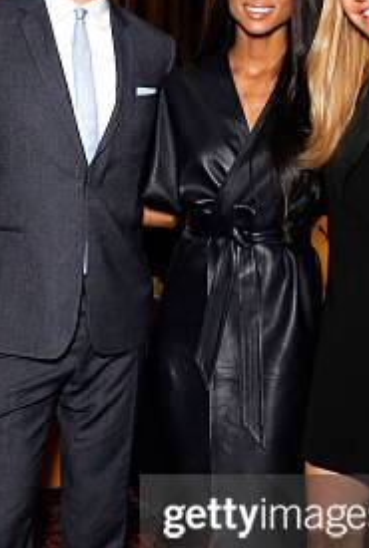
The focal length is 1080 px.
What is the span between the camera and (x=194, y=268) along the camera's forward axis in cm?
206

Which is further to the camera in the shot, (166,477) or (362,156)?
(166,477)

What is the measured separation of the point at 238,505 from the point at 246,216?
577 millimetres

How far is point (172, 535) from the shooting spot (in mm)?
2999

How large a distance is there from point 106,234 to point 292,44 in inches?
19.8

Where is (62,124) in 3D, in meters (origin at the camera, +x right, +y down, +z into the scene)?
(-0.20, -0.25, 1.85)

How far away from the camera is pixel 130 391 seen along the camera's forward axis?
2.07 metres

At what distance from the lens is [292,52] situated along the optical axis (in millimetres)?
2030

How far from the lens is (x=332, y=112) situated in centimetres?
190

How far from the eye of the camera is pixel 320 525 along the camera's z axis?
191 cm

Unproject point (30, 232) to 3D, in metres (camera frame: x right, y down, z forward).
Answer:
(-0.26, -0.07, 1.85)

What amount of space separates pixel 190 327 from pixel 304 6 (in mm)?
634

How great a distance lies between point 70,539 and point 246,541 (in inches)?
13.8

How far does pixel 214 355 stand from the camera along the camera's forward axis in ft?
6.67

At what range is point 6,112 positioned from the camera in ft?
6.00

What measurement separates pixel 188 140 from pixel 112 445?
1.96 feet

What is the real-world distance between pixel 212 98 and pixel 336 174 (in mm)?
319

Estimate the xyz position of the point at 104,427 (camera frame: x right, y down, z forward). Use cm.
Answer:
(-15, 29, 204)

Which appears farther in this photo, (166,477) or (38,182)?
(166,477)

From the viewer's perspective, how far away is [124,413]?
81.2 inches
